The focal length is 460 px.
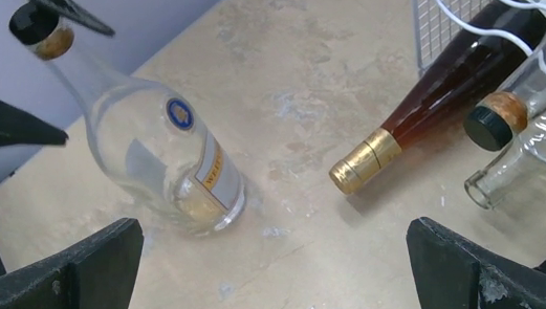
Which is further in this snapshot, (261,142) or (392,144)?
(261,142)

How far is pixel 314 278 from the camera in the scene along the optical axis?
15.71 inches

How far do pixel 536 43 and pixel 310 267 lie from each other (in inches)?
10.72

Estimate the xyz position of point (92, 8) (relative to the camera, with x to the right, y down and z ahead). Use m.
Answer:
(-0.232, -0.187, 0.597)

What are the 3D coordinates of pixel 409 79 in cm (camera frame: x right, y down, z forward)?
(14.4, -7.9, 48.3)

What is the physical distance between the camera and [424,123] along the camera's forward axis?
15.55 inches

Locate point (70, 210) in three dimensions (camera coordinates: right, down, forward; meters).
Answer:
(-0.237, 0.065, 0.532)

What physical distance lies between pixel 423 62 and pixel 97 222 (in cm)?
38.7

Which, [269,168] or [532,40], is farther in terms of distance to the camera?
[269,168]

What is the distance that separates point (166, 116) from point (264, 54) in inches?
10.24

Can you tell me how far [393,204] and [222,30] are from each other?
13.51 inches

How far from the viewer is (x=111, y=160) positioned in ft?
1.137

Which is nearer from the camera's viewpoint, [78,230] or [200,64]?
[78,230]

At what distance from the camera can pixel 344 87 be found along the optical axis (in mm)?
503

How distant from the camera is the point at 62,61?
0.285m

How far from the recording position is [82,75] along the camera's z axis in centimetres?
30.0

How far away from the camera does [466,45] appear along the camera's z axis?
0.396 metres

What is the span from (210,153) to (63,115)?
0.361 meters

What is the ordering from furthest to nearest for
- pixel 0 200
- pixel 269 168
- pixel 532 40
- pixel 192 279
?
pixel 0 200 > pixel 269 168 > pixel 192 279 > pixel 532 40

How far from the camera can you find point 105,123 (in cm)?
33.0

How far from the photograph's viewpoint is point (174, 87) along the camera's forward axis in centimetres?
58.7

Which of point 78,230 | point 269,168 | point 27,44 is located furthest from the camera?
point 78,230

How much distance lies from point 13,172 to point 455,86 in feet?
1.914
